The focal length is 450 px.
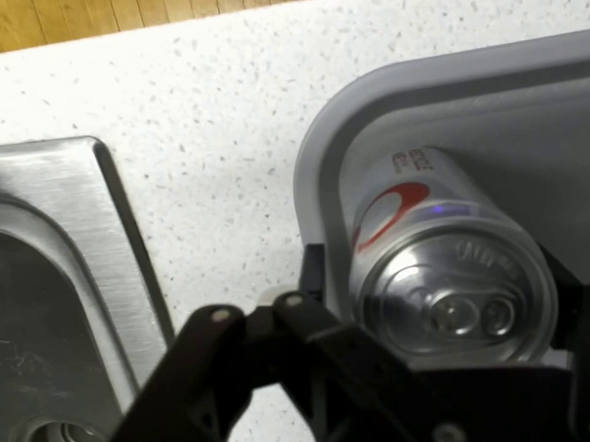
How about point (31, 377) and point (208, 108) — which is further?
point (31, 377)

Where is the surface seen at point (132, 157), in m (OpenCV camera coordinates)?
(-0.079, -0.031, 0.229)

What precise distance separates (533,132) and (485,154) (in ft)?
0.076

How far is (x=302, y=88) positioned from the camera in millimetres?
208

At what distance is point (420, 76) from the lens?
0.615ft

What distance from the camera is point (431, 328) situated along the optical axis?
5.05 inches

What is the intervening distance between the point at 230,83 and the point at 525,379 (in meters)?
0.175

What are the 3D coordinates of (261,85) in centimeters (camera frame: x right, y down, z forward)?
(-1.5, -6.3, 21.0)

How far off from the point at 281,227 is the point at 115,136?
0.092m

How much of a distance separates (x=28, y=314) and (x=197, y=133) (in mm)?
306

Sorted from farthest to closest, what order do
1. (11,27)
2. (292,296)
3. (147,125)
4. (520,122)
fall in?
(11,27)
(147,125)
(520,122)
(292,296)

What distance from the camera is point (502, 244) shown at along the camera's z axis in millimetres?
122

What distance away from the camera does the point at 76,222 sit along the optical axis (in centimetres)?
24.1

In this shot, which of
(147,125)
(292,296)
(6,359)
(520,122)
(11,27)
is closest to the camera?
(292,296)

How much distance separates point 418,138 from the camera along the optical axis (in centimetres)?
20.6

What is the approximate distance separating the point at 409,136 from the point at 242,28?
90mm

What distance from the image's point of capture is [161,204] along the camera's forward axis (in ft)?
0.775

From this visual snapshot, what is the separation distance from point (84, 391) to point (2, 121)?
31.3 cm

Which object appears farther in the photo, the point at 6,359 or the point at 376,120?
the point at 6,359

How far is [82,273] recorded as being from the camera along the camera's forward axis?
25.6 centimetres

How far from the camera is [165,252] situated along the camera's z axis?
245 millimetres

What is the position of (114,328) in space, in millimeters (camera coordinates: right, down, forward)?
(-100, 60, 262)

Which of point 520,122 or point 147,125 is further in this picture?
point 147,125
